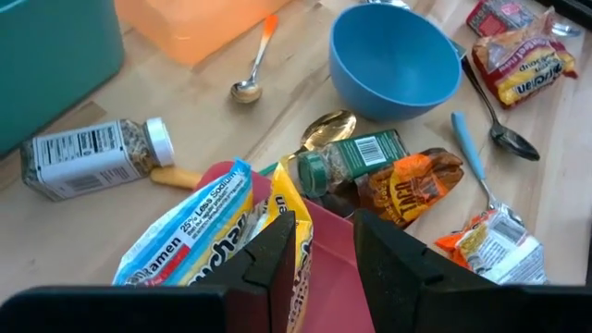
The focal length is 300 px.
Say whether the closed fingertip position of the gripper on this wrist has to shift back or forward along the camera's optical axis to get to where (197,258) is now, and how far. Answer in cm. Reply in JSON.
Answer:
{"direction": "forward", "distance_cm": 5.8}

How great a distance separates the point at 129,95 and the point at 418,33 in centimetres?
34.0

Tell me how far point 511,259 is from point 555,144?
0.27 meters

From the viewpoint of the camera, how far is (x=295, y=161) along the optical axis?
320mm

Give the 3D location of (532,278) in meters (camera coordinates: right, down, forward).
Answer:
(0.185, 0.087, 0.234)

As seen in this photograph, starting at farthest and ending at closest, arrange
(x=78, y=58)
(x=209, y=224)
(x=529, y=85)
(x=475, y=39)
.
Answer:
1. (x=475, y=39)
2. (x=529, y=85)
3. (x=78, y=58)
4. (x=209, y=224)

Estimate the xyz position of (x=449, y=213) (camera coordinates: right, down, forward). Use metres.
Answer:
(0.165, 0.048, 0.327)

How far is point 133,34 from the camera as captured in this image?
355 mm

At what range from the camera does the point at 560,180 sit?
1.243 feet

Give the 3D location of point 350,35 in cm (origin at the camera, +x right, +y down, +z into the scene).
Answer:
(6.1, -15.9, 35.4)

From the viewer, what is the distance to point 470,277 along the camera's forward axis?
6.1cm

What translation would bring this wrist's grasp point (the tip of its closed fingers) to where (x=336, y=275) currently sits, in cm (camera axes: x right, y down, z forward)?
(2.5, 7.9, 16.7)

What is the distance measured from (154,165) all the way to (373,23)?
0.29 meters

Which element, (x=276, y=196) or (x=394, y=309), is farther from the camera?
(x=276, y=196)

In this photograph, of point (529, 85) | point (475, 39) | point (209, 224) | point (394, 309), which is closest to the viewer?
point (394, 309)

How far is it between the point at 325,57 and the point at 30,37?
0.30m

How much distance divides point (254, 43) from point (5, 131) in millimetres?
268

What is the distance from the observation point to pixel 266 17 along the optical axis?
40.8 cm

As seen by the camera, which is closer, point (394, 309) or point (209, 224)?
point (394, 309)

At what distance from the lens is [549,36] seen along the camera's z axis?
0.41m

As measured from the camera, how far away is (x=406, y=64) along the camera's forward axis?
0.38m

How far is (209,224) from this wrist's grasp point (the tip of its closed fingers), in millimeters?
88

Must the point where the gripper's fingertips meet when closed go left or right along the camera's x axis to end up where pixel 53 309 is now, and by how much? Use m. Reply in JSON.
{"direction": "left", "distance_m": 0.040}

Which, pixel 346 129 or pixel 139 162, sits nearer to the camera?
pixel 139 162

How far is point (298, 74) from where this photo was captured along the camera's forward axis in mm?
376

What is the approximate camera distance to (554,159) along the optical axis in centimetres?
39.3

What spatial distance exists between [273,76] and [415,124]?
7.35 inches
